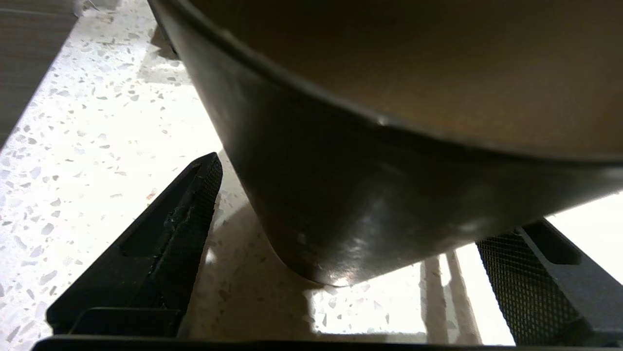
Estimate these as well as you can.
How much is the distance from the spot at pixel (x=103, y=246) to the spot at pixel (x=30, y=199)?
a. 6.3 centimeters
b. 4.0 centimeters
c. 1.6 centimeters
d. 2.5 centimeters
b.
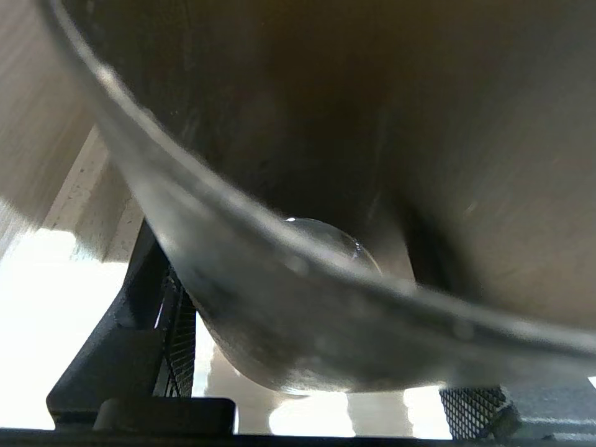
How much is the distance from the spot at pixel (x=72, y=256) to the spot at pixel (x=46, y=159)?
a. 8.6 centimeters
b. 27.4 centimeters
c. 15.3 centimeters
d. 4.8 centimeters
d.
